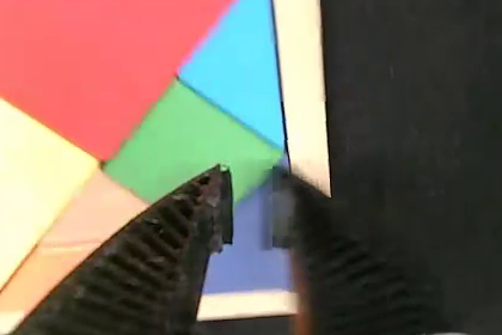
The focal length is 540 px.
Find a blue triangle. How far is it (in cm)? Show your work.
Pixel: (231, 69)
Opposite edges: (183, 67), (276, 58)
Size in pixels = sqrt((276 - 183)^2 + (67 - 58)^2) = 93 px
Physical size ≈ 2.4 cm
Depth = focal length * physical size / size in pixels = 540 * 2.4 / 93 = 13.9 cm
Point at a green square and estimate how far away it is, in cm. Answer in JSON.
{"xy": [183, 135], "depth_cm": 15.0}
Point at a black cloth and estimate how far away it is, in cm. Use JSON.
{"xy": [489, 7], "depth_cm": 14.1}
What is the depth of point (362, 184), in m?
0.164
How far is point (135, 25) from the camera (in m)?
0.136
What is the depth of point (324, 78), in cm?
14.8
